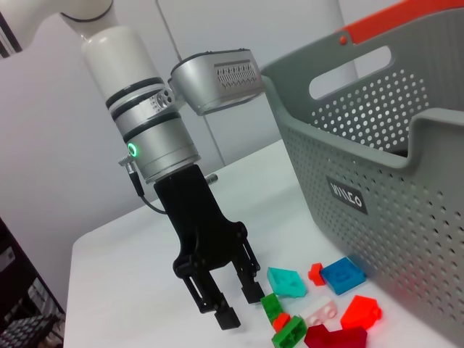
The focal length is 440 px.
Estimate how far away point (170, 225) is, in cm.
69.6
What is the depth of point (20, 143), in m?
0.77
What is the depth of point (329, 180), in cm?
38.4
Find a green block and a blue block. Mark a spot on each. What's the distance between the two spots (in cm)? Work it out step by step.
Green block: pixel (272, 308), depth ≈ 41.5 cm
Blue block: pixel (342, 275), depth ≈ 41.6 cm
Gap across the image ≈ 7.2 cm
Depth gap = 41.6 − 41.5 = 0.1 cm
Straight-line distance = √(gap across the image² + depth gap²) = √(7.2² + 0.1²) = 7.2 cm
